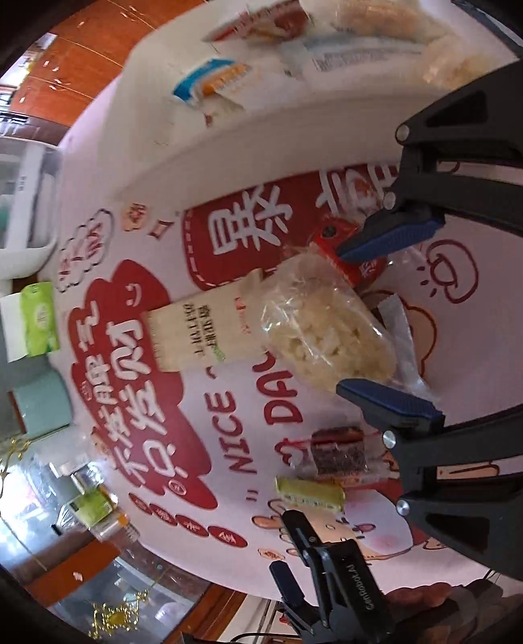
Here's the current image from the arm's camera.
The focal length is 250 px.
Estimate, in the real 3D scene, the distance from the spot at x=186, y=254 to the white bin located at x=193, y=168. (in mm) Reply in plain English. The straight-line distance between the spot at x=186, y=254 and the white bin located at x=193, y=168 is 90 mm.
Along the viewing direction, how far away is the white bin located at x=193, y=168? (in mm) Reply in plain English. Looking through the camera, the white bin located at x=193, y=168 is about 118 mm away.
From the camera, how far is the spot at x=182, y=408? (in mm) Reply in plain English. As far as I can tell, the spot at x=182, y=408 is 222 mm from the camera.
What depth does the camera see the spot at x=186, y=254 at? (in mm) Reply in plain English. Measured from the camera, the spot at x=186, y=254 is 197 mm away.
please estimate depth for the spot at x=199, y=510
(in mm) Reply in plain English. The spot at x=199, y=510 is at a depth of 249 mm.
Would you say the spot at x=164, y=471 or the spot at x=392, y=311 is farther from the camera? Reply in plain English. From the camera's viewpoint, the farther of the spot at x=164, y=471 and the spot at x=392, y=311 is the spot at x=164, y=471.
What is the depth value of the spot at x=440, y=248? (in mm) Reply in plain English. The spot at x=440, y=248 sits 134 mm from the camera.
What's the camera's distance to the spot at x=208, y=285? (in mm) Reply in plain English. From where the picture was taken, the spot at x=208, y=285 is about 193 mm away.
